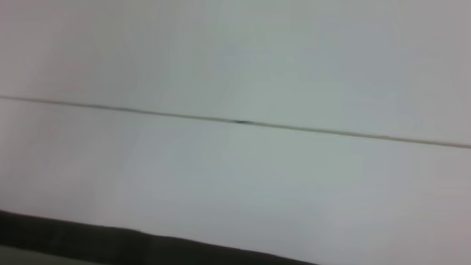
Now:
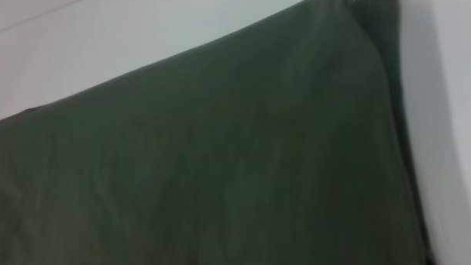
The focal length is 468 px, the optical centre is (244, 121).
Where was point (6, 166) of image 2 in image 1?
out of view
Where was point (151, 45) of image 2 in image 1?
[163, 205]
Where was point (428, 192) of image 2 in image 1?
out of view
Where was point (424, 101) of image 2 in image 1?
out of view
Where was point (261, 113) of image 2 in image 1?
out of view
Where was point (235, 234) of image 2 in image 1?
out of view
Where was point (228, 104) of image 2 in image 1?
out of view
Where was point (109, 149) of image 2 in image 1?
out of view
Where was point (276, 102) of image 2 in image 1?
out of view
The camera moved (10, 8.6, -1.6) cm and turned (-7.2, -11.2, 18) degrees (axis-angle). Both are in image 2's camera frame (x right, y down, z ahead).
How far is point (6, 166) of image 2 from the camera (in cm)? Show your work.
Match in image 1: out of view, so can't triangulate
Depth by eye ≈ 40.4 cm
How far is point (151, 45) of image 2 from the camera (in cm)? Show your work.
Match in image 1: (163, 205)
Lens distortion: small
Without the rotation = (163, 205) rotated by (7.2, 11.2, -18) degrees = (274, 152)
Disparity in x = 274 - 151 = 123 px
Pixels from centre = 274 - 244 = 30 px
Depth = (focal length · move right - pixels from centre · move ahead) / disparity = (468 · 10 - 30 · (-1.6)) / 123 = (4680 - (-48)) / 123 = 4728 / 123 = 38.4 cm
